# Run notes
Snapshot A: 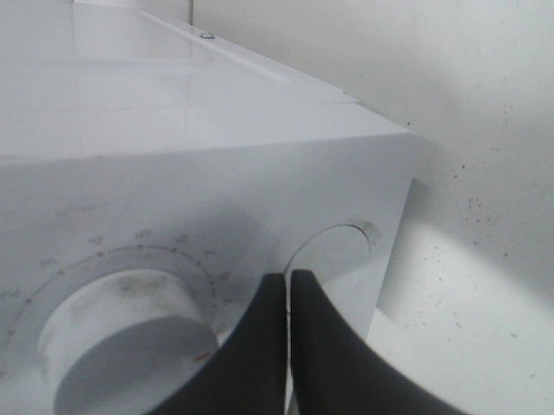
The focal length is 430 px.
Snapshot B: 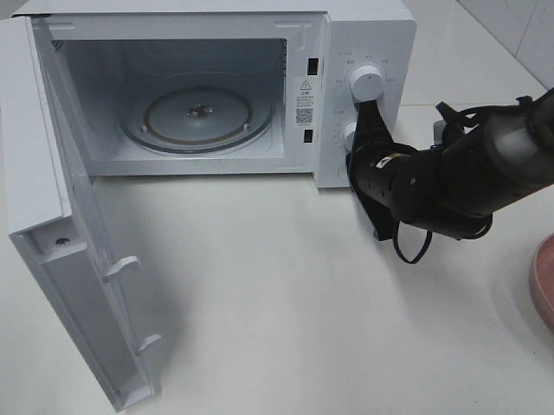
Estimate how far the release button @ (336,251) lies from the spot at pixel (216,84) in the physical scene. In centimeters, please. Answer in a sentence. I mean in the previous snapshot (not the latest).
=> The distance from the spot at pixel (216,84) to the release button @ (336,251) is 7.2 centimeters.
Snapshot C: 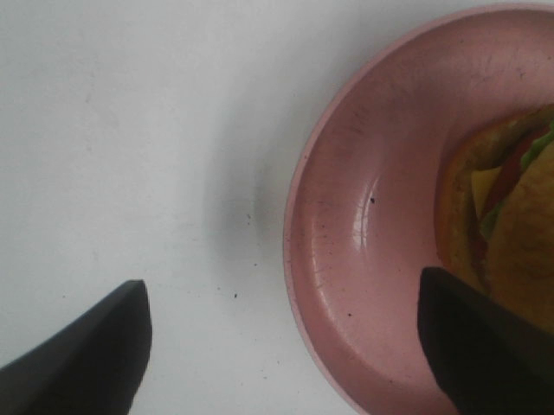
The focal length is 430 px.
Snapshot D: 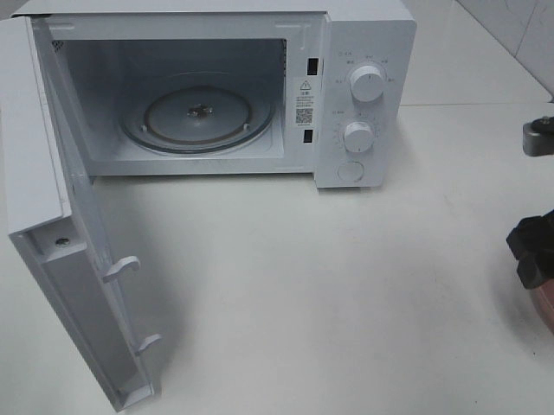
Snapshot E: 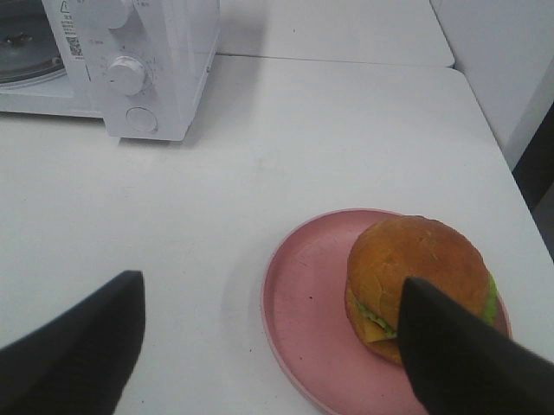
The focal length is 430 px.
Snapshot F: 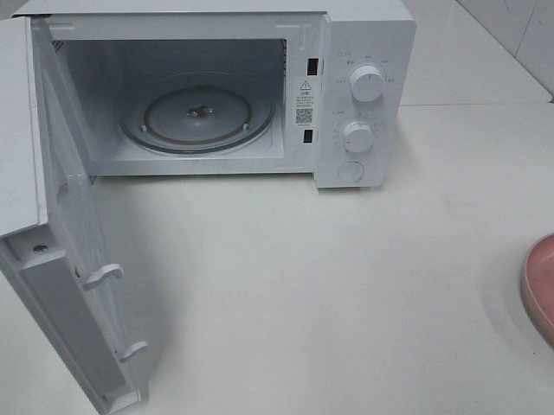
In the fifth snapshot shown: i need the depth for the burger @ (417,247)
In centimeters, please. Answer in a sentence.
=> The depth at the burger @ (417,247) is 31.1 centimeters.
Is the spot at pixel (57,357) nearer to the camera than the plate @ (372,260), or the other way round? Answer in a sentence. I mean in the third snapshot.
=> Between the plate @ (372,260) and the spot at pixel (57,357), the lens is nearest to the spot at pixel (57,357).
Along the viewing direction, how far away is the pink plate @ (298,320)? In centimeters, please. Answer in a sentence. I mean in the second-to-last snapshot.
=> The depth at the pink plate @ (298,320) is 37.5 centimeters.
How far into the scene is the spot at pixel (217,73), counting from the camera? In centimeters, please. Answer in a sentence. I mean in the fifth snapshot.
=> From where the picture was taken, the spot at pixel (217,73) is about 65.4 centimeters away.
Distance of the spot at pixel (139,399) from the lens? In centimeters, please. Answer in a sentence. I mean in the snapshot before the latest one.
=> The distance between the camera and the spot at pixel (139,399) comes out to 33.9 centimeters.
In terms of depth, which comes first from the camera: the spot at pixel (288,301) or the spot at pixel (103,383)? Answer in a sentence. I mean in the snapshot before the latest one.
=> The nearer to the camera, of the spot at pixel (288,301) and the spot at pixel (103,383), is the spot at pixel (103,383).
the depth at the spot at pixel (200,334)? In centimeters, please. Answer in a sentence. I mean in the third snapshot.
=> The distance from the camera to the spot at pixel (200,334) is 20.4 centimeters.
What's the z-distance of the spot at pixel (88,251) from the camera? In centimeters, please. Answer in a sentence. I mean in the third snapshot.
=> In camera coordinates, the spot at pixel (88,251) has a depth of 19.4 centimeters.
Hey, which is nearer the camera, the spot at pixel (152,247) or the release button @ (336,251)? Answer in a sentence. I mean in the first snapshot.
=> Comparing the spot at pixel (152,247) and the release button @ (336,251), the smaller distance from the camera belongs to the spot at pixel (152,247).
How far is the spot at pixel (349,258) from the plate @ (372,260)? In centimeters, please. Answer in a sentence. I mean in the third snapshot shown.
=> The Euclidean distance from the spot at pixel (349,258) to the plate @ (372,260) measures 1.1 centimeters.
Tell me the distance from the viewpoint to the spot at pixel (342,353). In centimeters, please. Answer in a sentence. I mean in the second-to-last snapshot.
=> Measured from the camera, the spot at pixel (342,353) is 35.7 centimeters away.
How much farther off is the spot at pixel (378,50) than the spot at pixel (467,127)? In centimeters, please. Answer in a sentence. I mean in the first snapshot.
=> The range offset of the spot at pixel (378,50) beyond the spot at pixel (467,127) is 3.1 centimeters.
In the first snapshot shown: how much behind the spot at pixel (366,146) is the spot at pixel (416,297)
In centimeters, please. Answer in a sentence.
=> The range offset of the spot at pixel (416,297) beyond the spot at pixel (366,146) is 3.3 centimeters.
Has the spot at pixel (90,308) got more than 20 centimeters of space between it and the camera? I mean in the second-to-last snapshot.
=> No.
